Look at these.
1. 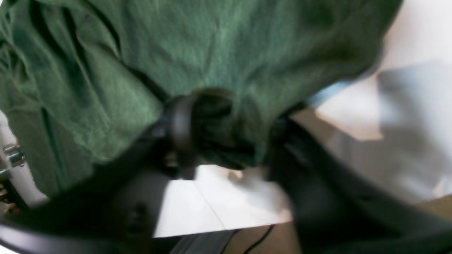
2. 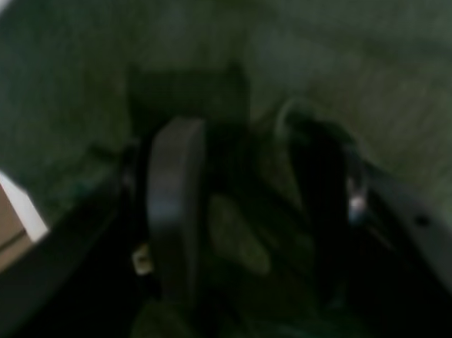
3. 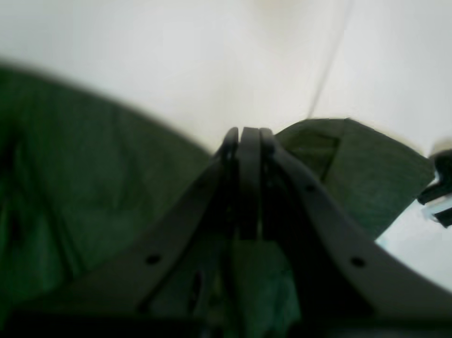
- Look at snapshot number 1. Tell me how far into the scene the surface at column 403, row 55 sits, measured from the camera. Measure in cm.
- That's 7.6 centimeters.
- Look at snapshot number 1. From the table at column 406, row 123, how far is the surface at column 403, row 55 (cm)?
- It's about 2.9 centimeters.
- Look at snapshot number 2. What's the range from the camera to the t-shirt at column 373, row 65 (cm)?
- Looks like 11.7 centimeters.
